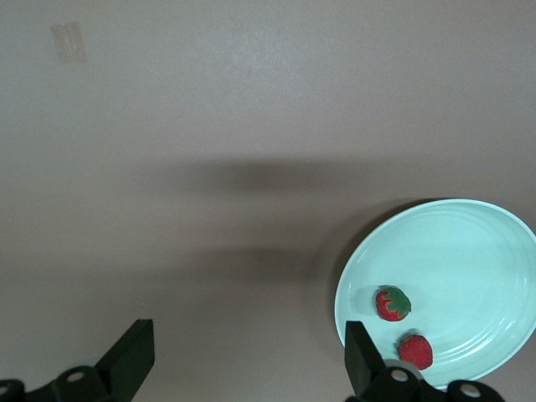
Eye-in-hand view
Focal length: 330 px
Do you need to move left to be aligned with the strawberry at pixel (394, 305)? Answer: Nope
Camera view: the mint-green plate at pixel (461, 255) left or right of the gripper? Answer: The mint-green plate is positioned to the gripper's right.
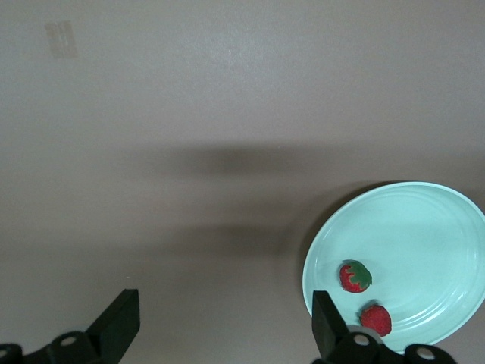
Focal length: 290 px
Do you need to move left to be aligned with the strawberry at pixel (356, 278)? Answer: Nope
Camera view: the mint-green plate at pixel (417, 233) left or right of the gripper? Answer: The mint-green plate is positioned to the gripper's right.
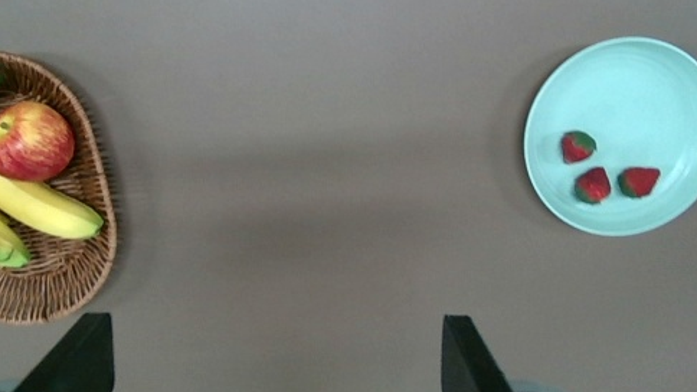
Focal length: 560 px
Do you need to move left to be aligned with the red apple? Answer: Yep
